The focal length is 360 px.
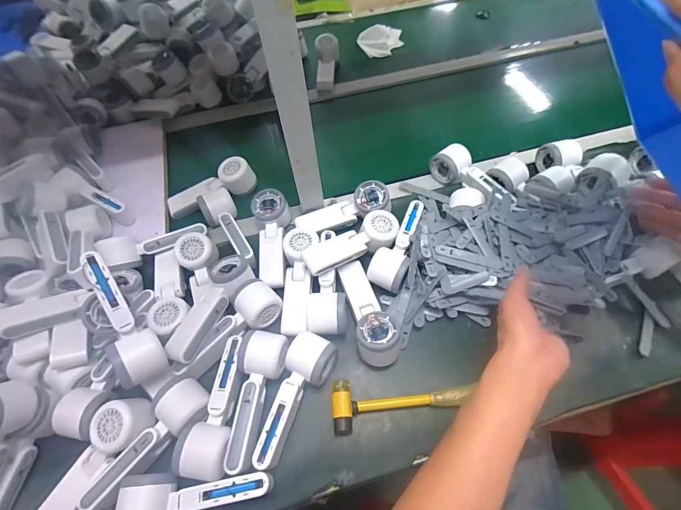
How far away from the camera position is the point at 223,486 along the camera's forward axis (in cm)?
39.5

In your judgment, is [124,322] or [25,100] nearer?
[124,322]

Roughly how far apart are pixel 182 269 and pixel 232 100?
469 mm

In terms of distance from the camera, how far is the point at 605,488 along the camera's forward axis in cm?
100.5

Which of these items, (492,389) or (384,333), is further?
(384,333)

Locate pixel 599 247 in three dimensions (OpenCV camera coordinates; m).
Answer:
(0.377, -0.011, 0.517)

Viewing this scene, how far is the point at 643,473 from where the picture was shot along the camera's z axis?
104.5 cm

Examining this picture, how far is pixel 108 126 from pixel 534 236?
86.1 cm

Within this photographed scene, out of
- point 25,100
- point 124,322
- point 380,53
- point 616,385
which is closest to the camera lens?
point 124,322

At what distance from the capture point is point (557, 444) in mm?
1067

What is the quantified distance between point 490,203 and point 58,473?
2.230 ft

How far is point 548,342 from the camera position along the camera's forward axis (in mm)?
384

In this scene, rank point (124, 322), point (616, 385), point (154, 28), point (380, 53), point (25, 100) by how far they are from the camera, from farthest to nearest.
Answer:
point (380, 53)
point (154, 28)
point (25, 100)
point (616, 385)
point (124, 322)

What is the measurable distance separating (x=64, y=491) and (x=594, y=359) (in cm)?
68.7

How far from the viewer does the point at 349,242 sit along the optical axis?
1.794 ft

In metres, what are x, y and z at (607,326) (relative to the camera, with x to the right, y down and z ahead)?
(0.384, 0.102, 0.512)

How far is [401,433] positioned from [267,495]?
17.6cm

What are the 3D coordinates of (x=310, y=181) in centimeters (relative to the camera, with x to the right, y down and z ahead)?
(-4.7, -11.6, 55.6)

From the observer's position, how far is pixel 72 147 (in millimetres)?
644

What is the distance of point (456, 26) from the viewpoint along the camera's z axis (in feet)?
3.34

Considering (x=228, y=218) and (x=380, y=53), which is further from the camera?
(x=380, y=53)

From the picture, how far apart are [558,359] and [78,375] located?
22.78 inches

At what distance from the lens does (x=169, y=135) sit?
0.74 meters
